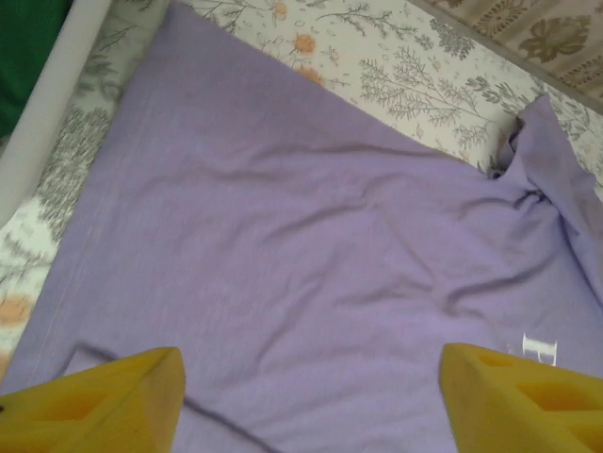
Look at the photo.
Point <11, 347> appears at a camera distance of 0.229 meters.
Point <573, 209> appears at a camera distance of 0.378 meters.
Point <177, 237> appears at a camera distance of 0.272 meters.
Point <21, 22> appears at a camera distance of 0.222 meters.
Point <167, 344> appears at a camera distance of 0.259 meters.
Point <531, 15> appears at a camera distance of 0.399 meters.
